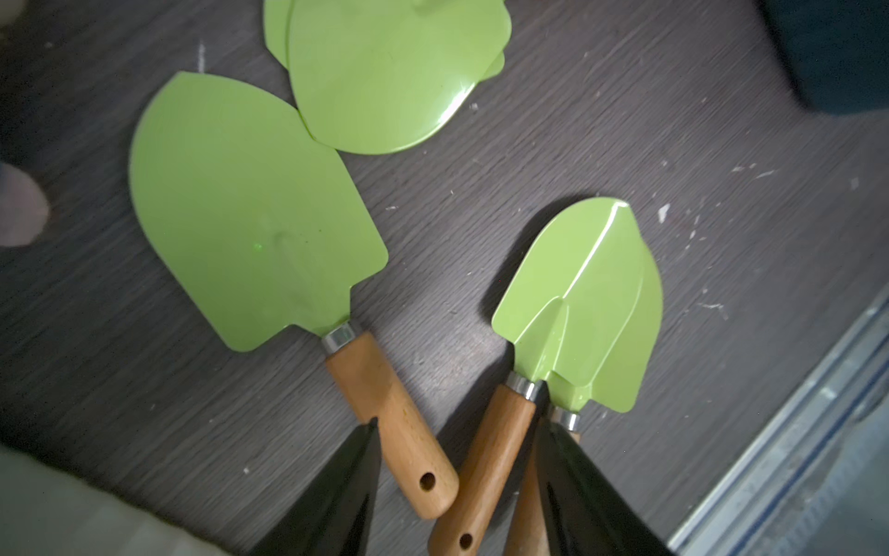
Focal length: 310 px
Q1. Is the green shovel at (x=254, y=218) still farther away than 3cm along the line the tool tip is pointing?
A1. Yep.

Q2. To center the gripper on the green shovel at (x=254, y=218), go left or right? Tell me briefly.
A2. To line up with the green shovel at (x=254, y=218), the gripper must shift left.

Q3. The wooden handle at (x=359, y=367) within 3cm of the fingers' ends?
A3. Nope.

